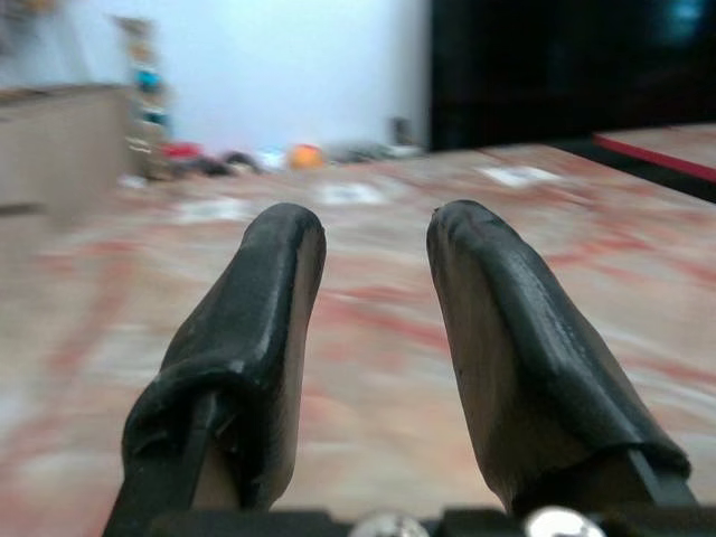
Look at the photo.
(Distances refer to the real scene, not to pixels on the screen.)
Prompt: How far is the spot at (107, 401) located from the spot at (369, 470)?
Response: 22.3 centimetres

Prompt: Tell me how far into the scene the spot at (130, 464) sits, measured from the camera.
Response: 6.5 centimetres

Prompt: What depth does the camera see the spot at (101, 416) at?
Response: 34.0 centimetres

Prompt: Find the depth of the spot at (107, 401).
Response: 35.7 centimetres

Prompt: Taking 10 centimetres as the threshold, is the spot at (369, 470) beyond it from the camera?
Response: yes

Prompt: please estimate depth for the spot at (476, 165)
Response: 103.2 centimetres

